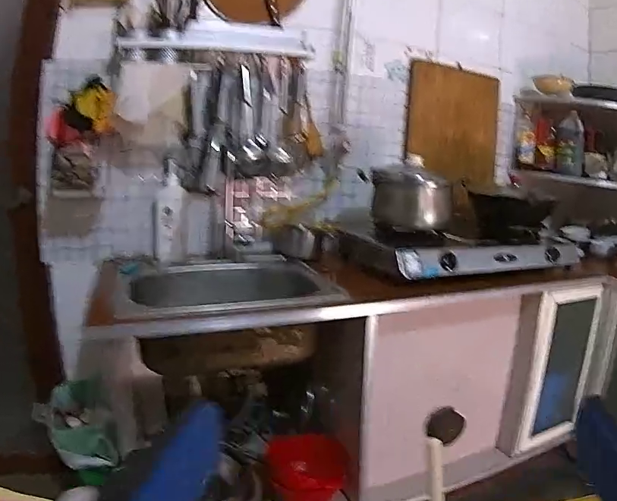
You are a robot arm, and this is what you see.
Looking at this photo, what's the depth of the point at (175, 148)? Answer in cm. Roughly is fine. Return JSON. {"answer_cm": 132}
Looking at this photo, what's the depth of the point at (439, 55)? Answer in cm. Roughly is fine. Return JSON. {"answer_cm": 159}
Looking at this photo, what's the depth of the point at (124, 250)? Answer in cm. Roughly is fine. Return JSON. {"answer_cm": 135}
